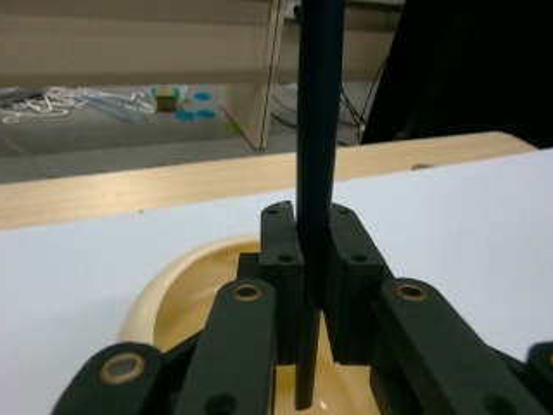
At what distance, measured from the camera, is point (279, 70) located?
164.3 centimetres

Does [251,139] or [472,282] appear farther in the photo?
[251,139]

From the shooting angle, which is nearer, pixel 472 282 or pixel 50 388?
pixel 50 388

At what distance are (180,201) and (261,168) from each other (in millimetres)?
110

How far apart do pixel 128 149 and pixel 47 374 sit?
1.664 meters

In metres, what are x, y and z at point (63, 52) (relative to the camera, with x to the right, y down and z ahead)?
(-0.741, -0.538, 1.290)

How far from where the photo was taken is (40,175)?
147.6cm

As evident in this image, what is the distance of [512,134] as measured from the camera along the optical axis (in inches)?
45.30

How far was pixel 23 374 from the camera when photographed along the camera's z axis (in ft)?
0.631

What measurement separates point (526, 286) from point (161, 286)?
11.73 inches

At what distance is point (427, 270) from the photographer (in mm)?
300

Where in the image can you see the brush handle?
[318,130]

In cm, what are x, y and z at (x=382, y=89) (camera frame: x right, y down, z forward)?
(40.7, -45.3, 143.3)

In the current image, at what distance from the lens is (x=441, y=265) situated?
30.8 centimetres

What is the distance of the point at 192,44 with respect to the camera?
143.9 centimetres

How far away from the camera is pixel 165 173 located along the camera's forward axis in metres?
0.397

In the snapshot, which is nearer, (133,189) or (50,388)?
(50,388)

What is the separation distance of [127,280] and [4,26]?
4.442ft
